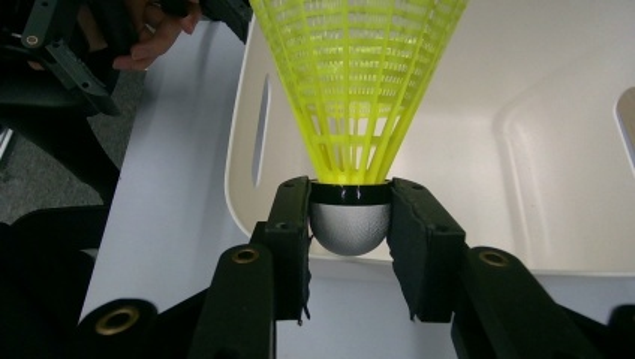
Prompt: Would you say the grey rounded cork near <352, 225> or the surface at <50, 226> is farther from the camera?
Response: the surface at <50, 226>

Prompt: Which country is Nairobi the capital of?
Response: Nairobi is the capital of Kenya.

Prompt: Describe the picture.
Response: A black gripper holds a yellow shuttlecock by its grey base above a white bin on a pale table, with part of a person visible at the left.

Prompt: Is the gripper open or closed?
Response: Closed on a shuttlecock.

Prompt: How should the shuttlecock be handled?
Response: Grip it by its firm rounded base and avoid crushing the flexible skirt.

